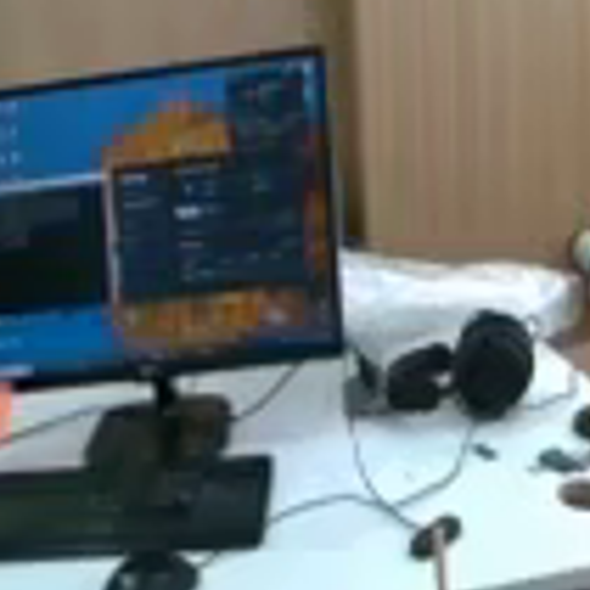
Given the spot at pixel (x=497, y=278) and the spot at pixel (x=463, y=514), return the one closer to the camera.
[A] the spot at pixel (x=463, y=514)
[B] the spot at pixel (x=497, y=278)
[A] the spot at pixel (x=463, y=514)
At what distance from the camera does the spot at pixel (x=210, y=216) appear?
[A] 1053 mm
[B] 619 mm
[A] 1053 mm
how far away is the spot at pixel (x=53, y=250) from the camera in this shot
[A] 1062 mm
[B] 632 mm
[A] 1062 mm
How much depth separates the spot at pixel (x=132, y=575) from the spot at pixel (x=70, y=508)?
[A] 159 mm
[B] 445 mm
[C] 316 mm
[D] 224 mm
[A] 159 mm
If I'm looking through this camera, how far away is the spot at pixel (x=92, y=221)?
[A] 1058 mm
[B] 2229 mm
[A] 1058 mm
